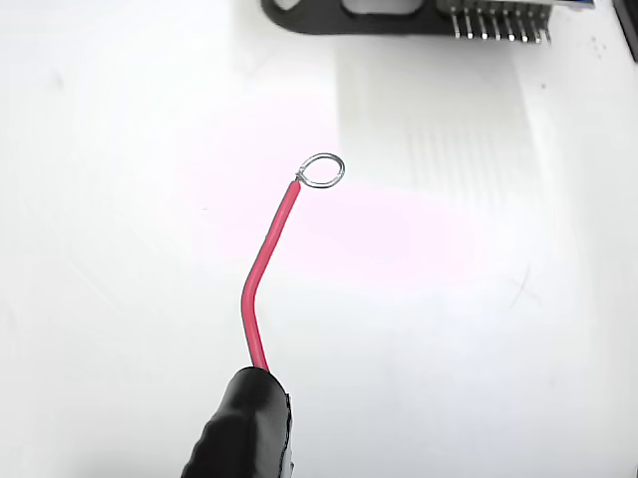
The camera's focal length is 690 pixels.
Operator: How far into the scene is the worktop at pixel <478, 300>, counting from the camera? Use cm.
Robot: Approximately 26.9 cm.
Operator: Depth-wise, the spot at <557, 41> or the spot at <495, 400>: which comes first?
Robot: The spot at <495, 400>.
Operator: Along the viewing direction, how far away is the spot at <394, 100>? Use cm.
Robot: Approximately 31.7 cm.
